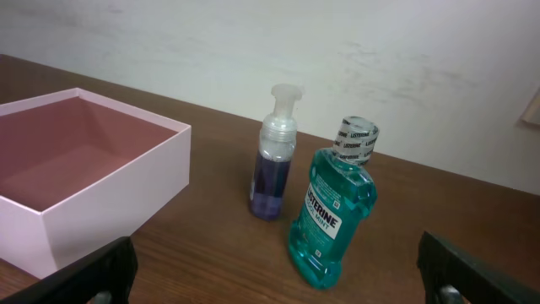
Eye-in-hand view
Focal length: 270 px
[INFO] Euclidean distance to the teal mouthwash bottle from fingertips (cm): 14.9
